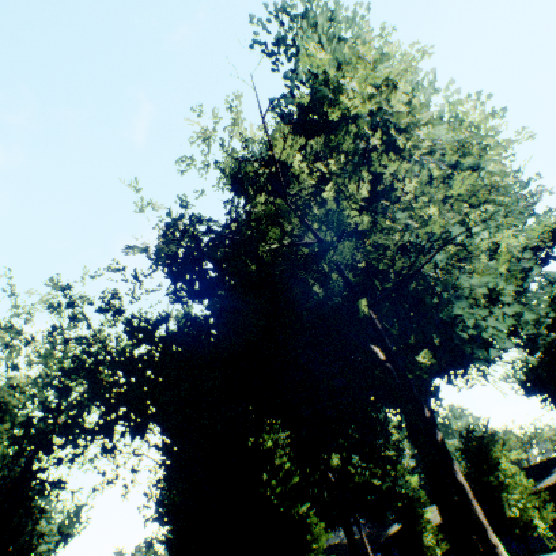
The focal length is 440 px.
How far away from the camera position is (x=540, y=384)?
53.7 m

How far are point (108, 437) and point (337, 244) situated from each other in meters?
18.5

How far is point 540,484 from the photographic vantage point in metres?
41.8

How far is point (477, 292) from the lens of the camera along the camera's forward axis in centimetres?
1914

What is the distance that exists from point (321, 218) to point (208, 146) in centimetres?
513

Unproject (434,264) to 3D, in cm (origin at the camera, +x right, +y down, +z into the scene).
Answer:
(648, -67, 1823)

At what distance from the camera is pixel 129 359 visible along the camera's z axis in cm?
2033

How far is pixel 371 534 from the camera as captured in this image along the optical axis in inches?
3009

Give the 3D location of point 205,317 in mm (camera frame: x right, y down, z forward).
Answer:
(-3116, 1593, 18746)

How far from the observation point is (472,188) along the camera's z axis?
13.3 meters

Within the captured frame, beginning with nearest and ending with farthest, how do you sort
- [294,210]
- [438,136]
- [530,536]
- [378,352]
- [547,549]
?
[294,210]
[378,352]
[438,136]
[547,549]
[530,536]

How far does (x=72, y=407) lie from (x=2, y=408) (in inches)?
377

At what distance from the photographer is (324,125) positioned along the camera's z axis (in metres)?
22.9

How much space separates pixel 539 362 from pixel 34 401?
54.4 meters

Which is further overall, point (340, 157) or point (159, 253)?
point (159, 253)

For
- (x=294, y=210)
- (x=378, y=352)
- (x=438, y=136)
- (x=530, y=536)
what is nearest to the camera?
(x=294, y=210)

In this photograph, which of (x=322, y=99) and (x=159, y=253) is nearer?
(x=159, y=253)

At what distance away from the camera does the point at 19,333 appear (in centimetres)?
2975

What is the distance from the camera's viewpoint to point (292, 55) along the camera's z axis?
28.9 meters

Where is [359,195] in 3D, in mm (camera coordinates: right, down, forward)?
(2911, -3057, 15541)

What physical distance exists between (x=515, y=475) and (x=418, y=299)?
11.9m

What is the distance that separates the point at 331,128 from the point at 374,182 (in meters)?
3.75

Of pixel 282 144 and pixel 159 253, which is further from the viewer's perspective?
pixel 159 253
